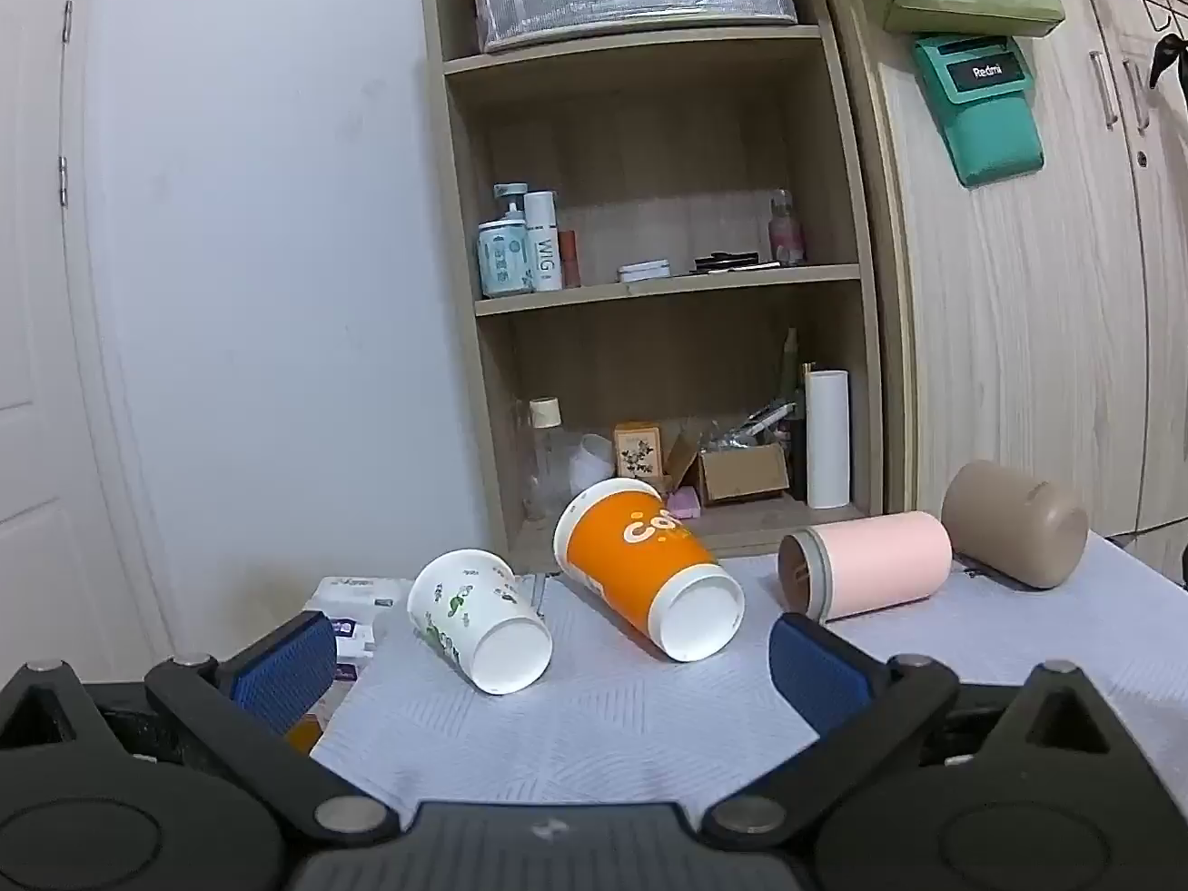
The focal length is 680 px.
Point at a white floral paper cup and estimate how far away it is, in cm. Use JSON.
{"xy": [480, 631], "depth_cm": 37.1}
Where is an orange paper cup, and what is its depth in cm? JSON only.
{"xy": [645, 579], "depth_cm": 40.1}
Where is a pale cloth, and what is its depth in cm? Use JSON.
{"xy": [583, 734], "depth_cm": 33.7}
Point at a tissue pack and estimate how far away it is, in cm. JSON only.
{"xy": [353, 603], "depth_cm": 102.7}
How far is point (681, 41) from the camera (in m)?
0.675
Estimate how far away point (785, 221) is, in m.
0.941
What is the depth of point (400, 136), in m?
1.086
